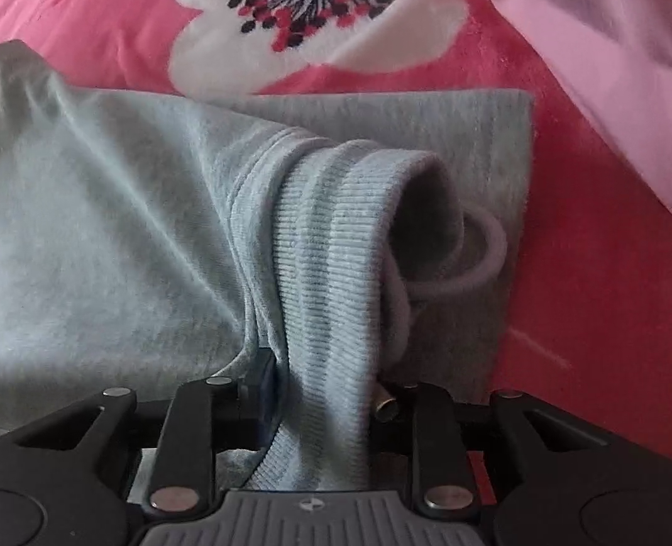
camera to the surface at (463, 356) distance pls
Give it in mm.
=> 153 mm
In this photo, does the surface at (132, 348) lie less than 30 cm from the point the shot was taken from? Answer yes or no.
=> Yes
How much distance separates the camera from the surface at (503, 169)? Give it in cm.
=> 15.5 cm
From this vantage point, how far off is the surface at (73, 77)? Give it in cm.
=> 29.6 cm
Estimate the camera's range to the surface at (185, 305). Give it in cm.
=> 16.4 cm
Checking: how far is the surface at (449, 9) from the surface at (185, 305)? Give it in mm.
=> 187 mm
